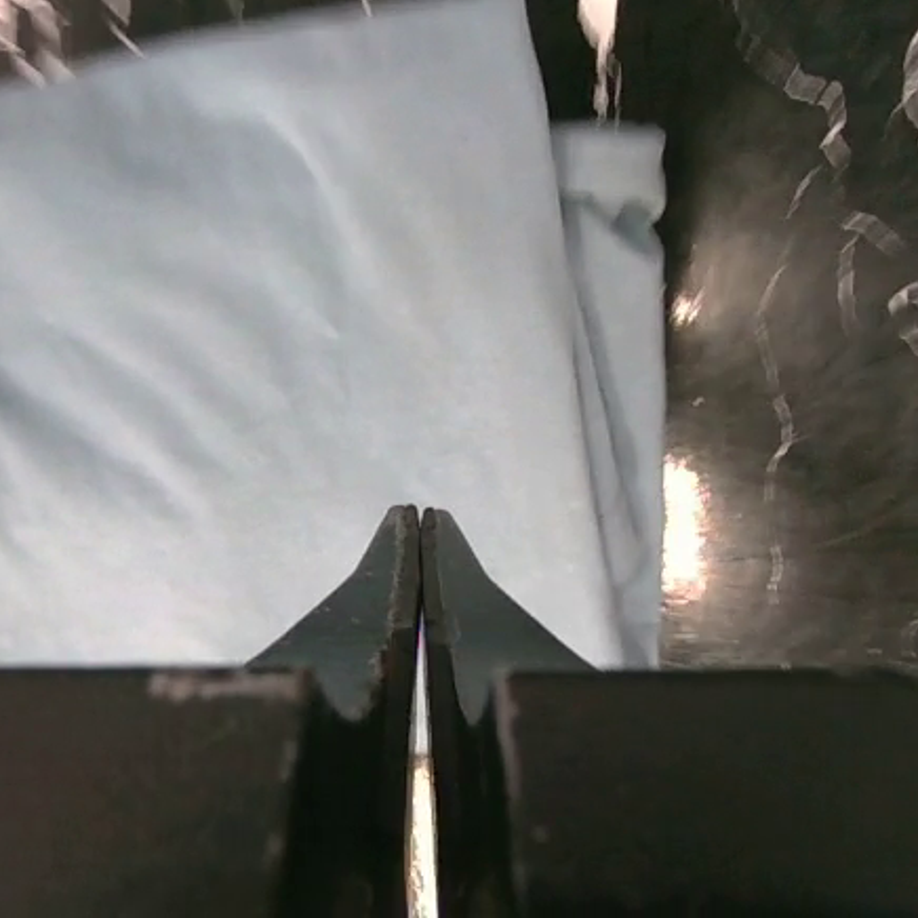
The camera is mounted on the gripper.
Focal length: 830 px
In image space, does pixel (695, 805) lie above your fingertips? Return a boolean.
False
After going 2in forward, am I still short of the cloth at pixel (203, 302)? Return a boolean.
True
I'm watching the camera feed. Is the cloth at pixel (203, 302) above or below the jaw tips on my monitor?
Above
